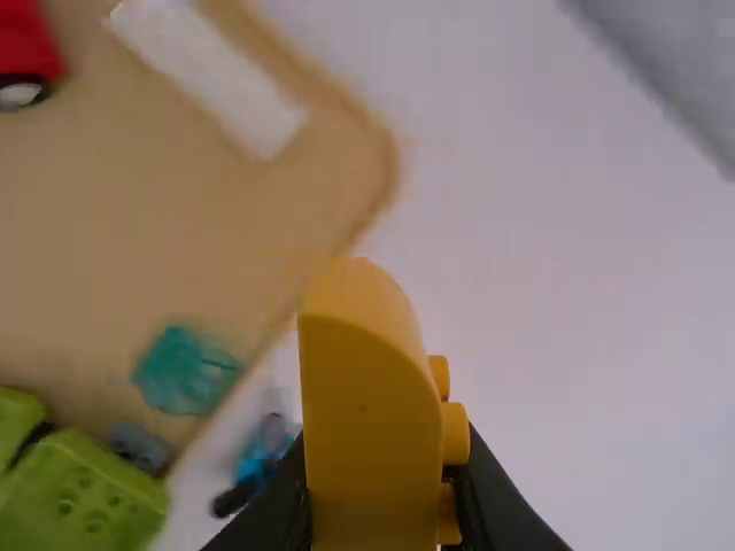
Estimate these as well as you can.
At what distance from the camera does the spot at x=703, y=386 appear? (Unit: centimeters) ~28.6cm.
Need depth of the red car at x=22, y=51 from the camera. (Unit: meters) ~0.186m.
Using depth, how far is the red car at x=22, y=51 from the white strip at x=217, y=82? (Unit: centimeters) ~7.7cm.
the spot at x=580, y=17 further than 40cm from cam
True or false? False.
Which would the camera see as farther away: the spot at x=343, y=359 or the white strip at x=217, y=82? The white strip at x=217, y=82.
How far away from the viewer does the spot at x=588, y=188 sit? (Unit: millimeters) ~261mm.
